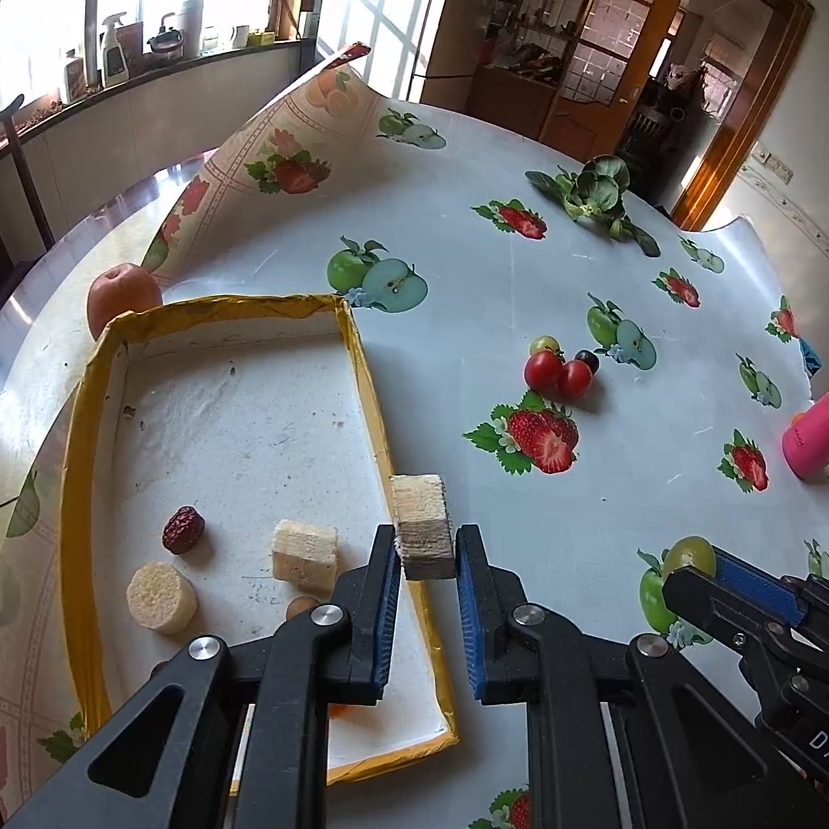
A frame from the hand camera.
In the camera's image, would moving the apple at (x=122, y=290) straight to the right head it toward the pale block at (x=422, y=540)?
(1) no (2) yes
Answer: (2) yes
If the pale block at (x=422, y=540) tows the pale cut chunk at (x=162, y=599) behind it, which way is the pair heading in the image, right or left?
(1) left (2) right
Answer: (2) right
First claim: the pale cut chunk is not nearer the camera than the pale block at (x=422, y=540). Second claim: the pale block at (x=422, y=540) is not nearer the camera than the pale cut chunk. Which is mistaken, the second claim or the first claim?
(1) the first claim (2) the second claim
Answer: (2) the second claim
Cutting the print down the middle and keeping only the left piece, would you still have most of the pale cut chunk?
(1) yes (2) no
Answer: (1) yes
